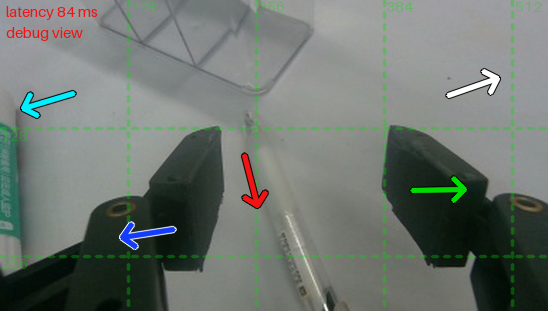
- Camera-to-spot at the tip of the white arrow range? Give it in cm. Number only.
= 15.2
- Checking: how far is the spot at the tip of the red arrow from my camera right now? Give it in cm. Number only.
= 13.2
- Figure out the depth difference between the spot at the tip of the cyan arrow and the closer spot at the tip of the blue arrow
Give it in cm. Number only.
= 10.6
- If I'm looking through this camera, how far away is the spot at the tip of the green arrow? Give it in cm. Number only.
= 7.0
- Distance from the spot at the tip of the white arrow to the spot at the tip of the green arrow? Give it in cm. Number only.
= 11.7
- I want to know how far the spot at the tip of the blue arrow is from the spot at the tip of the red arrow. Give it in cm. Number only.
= 7.4
